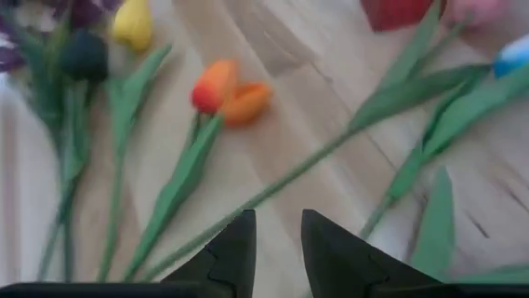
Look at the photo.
Query: If I exchange the positions of the orange tulip at (x=215, y=87) and the yellow tulip at (x=132, y=21), which way does the yellow tulip at (x=132, y=21) travel in this photo, right or left?
Result: Right
Query: Which edge of the image, left or right, should be trimmed inward to remove the orange tulip at (x=215, y=87) while keeping the yellow tulip at (x=132, y=21)?
Result: Right
Query: In pixel coordinates with the origin at the top-left and y increasing downward, which has the smaller y value: the orange tulip at (x=215, y=87) or the yellow tulip at (x=132, y=21)?
Result: The yellow tulip
